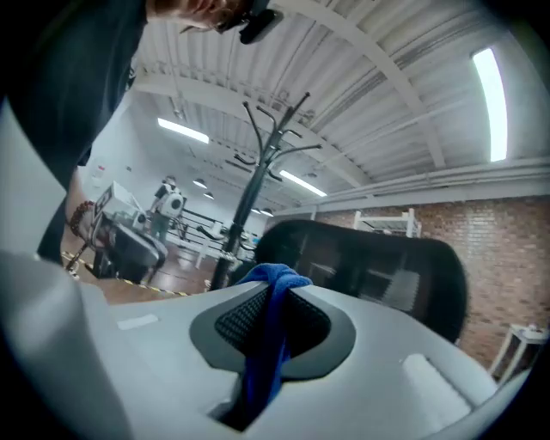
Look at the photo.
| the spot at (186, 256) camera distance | 8.4 ft |
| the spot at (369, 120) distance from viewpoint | 4.5 ft |
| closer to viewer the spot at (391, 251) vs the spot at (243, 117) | The spot at (391, 251) |
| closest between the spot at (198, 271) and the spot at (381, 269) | The spot at (381, 269) |
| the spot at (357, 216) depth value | 7.3 ft |
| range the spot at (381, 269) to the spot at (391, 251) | 0.1 ft |
